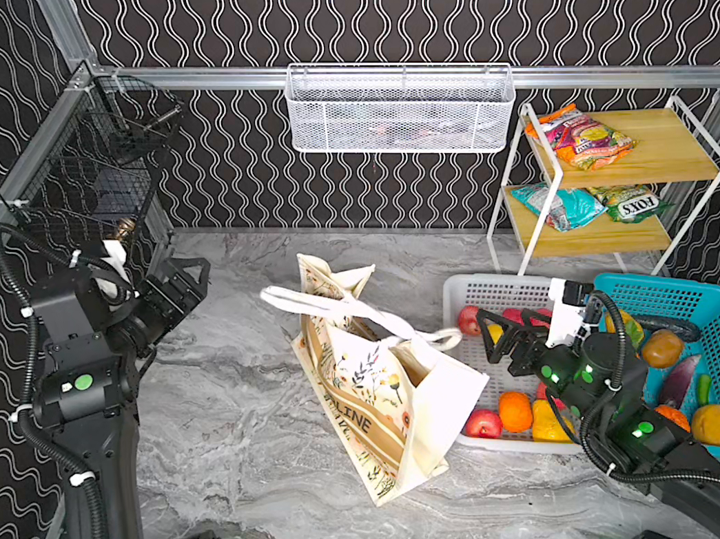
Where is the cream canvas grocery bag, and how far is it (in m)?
(395, 414), 0.746 m
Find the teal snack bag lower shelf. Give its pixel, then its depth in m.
(568, 209), 1.018 m
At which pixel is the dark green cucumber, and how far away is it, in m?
(689, 333), 1.004 m
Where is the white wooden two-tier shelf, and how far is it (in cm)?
(574, 198), 101.7 cm
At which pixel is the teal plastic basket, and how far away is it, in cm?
(710, 310), 101.1 cm
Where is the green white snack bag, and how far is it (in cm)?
(627, 204), 101.7 cm
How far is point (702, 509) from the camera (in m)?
0.52
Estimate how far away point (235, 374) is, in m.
0.99
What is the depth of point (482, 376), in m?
0.70
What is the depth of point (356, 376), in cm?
72.9
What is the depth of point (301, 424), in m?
0.93
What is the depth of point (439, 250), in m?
1.19
